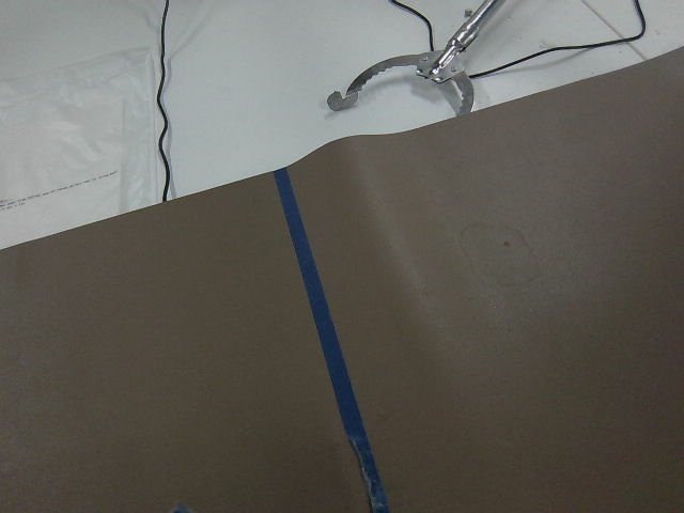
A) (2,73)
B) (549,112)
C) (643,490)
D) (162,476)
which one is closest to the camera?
(643,490)

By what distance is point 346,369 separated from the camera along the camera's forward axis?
0.899ft

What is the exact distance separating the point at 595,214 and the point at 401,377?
161 millimetres

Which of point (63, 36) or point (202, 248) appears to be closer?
point (202, 248)

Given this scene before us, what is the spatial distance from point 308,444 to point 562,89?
311 mm

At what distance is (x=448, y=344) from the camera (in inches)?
10.80

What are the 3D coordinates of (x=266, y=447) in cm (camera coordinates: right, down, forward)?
(-3.9, 9.7, 25.7)

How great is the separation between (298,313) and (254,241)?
2.55 inches

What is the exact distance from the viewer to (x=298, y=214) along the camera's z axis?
0.337m

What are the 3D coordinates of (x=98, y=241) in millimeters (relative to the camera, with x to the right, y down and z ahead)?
(-170, -13, 348)

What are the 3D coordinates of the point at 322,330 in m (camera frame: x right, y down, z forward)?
(-0.012, 0.041, 0.288)

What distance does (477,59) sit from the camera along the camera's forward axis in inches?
22.37

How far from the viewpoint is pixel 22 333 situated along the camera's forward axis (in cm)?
31.4

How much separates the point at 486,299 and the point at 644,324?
8.3cm

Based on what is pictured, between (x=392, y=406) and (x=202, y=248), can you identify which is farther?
(x=202, y=248)

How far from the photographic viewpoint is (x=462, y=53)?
0.572 metres

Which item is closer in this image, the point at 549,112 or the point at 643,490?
the point at 643,490

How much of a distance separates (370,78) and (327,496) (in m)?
0.439

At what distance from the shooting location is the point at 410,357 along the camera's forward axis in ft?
0.896

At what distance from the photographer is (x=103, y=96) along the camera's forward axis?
61.0 centimetres

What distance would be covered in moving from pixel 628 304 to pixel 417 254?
0.394ft

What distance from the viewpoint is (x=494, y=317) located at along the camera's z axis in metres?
0.280

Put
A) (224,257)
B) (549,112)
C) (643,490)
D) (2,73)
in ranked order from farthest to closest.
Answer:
(2,73)
(549,112)
(224,257)
(643,490)
